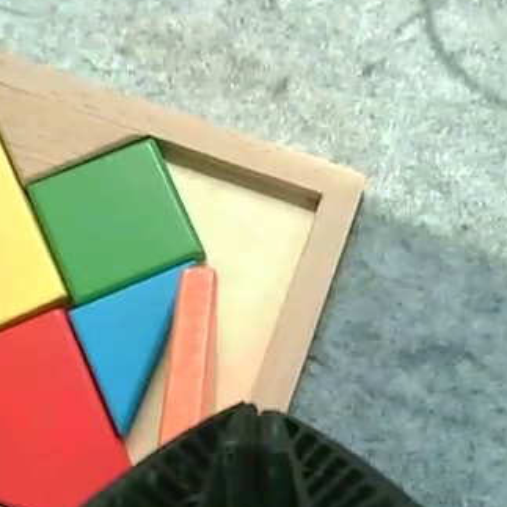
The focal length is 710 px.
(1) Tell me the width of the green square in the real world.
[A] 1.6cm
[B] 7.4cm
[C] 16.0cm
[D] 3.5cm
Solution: D
